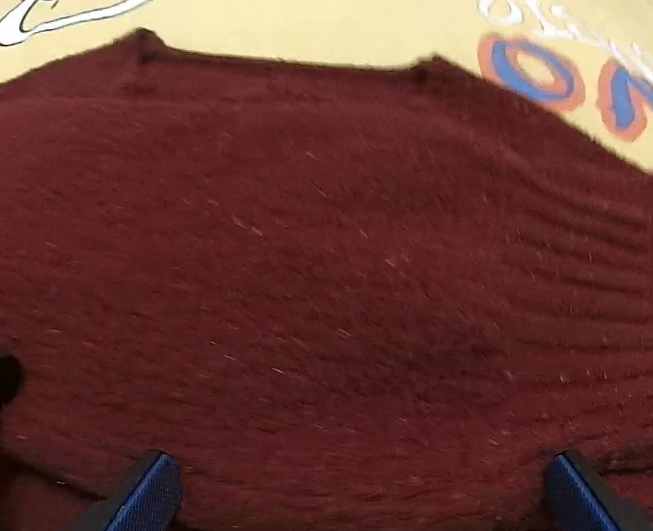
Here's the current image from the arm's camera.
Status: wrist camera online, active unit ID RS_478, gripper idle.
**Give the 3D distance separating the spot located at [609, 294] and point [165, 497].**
Close to 151 millimeters.

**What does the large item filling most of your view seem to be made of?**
It seems to be made of soft, fuzzy fabric.

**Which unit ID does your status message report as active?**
RS_478

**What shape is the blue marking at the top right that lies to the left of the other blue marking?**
It is a rounded oval ring, like a letter O.

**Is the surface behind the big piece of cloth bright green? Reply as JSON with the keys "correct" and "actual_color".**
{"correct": false, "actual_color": "pale yellow"}

